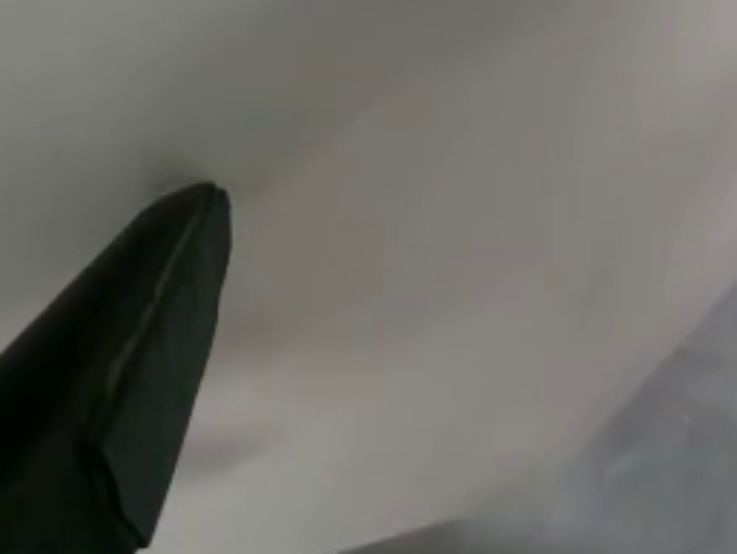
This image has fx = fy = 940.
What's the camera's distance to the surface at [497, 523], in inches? 27.2
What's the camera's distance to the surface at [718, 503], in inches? 24.3
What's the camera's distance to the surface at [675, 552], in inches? 24.7
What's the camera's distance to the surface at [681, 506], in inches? 24.8
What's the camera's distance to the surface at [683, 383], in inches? 25.3
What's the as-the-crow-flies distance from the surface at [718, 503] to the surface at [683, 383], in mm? 85
